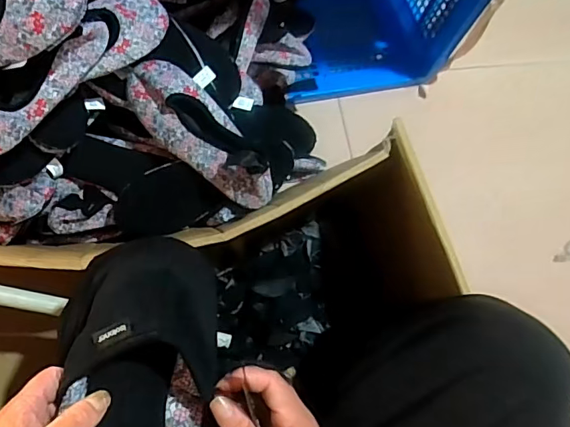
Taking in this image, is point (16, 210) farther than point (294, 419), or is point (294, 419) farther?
point (16, 210)

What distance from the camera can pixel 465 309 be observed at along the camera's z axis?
1.497 ft

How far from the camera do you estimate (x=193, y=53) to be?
2.297 feet

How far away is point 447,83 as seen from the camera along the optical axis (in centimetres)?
116.7

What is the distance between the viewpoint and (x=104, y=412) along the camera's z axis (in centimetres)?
33.4

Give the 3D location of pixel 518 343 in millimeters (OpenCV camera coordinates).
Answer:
(180, 105, 444)

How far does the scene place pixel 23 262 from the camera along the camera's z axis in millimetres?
526

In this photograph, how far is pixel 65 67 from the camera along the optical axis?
22.79 inches

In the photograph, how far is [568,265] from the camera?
3.894 feet

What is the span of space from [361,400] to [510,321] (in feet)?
0.451

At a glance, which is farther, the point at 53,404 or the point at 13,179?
the point at 13,179

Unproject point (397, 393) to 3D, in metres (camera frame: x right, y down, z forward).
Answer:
(0.088, 0.150, 0.435)

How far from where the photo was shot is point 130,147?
70.4cm

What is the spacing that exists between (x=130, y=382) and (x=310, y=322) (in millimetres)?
460

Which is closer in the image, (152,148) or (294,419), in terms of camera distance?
(294,419)

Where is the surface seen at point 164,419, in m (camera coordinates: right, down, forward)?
(-0.098, 0.165, 0.380)

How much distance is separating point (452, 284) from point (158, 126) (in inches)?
16.17

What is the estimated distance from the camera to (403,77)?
3.591 ft

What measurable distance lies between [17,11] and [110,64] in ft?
0.498

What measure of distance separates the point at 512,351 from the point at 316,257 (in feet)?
1.263

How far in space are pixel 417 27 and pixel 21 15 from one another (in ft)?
2.614

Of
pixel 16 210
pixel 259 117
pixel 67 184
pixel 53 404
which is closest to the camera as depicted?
pixel 53 404

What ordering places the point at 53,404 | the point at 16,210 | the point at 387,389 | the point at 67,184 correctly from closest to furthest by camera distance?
the point at 53,404, the point at 387,389, the point at 16,210, the point at 67,184
